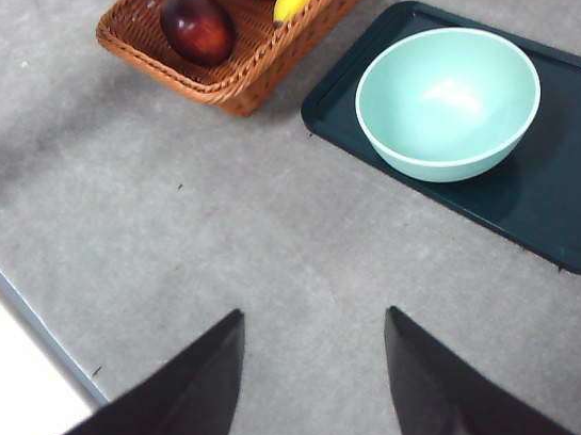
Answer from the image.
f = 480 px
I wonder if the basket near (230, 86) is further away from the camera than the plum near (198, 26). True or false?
false
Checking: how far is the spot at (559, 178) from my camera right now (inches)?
approximately 12.9 inches
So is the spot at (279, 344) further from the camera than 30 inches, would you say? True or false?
false
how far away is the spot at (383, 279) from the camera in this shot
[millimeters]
approximately 332 millimeters
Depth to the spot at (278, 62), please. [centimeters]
approximately 41.3 centimeters
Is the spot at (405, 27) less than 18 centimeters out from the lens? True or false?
false
